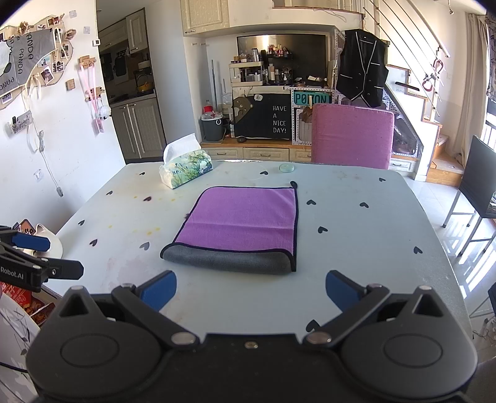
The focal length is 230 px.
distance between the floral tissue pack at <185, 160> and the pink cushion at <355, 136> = 161 centimetres.
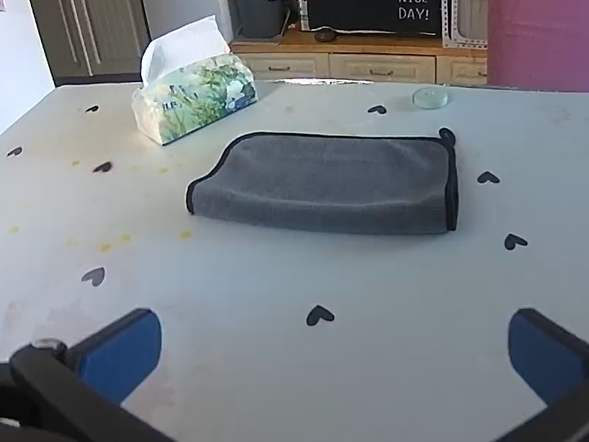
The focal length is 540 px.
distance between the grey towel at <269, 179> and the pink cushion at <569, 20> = 161 centimetres.
